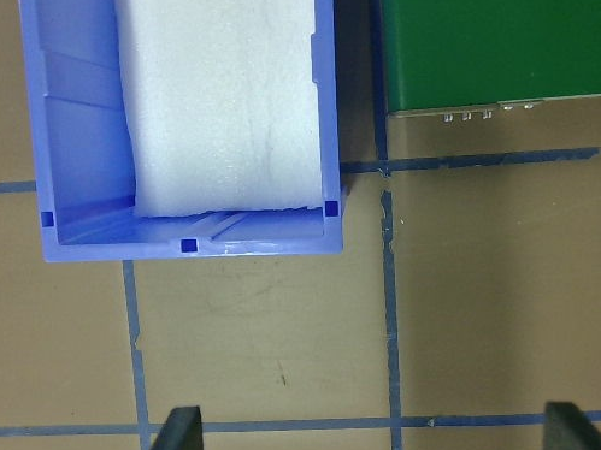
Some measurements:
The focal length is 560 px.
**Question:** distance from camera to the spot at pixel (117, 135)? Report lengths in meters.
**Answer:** 0.465

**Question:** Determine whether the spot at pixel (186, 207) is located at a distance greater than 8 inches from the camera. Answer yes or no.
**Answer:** Yes.

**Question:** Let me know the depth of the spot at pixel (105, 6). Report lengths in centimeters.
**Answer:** 45.3

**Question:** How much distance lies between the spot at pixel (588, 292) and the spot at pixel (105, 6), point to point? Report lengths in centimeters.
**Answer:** 47.6

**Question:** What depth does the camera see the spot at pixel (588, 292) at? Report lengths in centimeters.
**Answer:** 48.6

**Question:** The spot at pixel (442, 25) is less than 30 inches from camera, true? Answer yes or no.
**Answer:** Yes.

